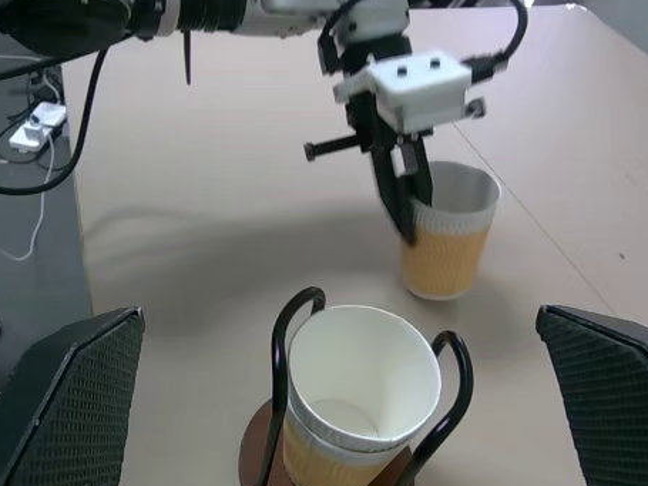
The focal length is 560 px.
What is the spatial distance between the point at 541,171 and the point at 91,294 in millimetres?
453

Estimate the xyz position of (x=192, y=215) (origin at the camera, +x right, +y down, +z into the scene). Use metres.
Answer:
(-0.110, -0.022, 0.466)

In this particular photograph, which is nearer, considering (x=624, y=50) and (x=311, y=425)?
(x=311, y=425)

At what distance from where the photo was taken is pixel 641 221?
56.6 centimetres

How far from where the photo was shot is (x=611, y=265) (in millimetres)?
511

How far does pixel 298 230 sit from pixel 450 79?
0.616 feet

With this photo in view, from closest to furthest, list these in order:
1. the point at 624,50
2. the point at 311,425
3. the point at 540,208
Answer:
the point at 311,425, the point at 540,208, the point at 624,50

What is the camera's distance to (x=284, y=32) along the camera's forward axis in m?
0.38

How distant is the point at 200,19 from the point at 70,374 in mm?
318

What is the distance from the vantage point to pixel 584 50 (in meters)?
0.84

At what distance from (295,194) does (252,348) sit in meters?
0.17

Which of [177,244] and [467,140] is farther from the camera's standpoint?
[467,140]

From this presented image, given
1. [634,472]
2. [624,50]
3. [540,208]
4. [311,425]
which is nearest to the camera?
[634,472]

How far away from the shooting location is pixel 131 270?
414mm

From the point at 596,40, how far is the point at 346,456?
833 mm

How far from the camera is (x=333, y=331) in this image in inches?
11.37

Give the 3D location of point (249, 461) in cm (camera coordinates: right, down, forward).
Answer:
(-4.4, 12.8, 32.2)

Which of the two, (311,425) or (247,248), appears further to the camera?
(247,248)

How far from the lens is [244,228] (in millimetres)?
464

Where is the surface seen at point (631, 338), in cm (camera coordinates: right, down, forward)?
(4.3, 1.4, 8.2)

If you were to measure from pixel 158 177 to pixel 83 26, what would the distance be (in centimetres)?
20.4

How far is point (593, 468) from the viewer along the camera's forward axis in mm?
88

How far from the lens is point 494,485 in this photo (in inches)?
13.67
